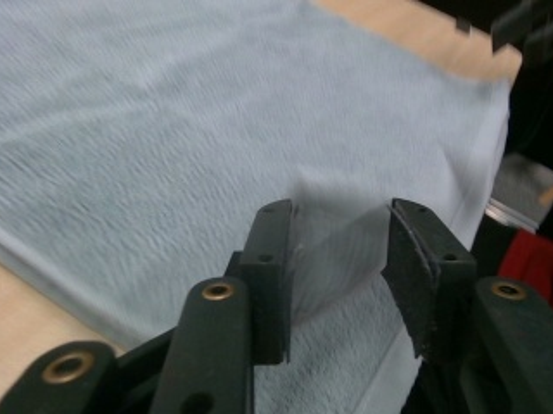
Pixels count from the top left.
How far is the spot at (241, 116) from where the picture was taken? Answer in a sentence. It's roughly 24.7 cm from the lens.
How far is the spot at (128, 328) from where the picture was taken? Answer in a sentence. It's roughly 15.7 cm from the lens.
How far is the spot at (95, 68) from where the picture was taken? Answer in a sentence. It's roughly 24.7 cm from the lens.
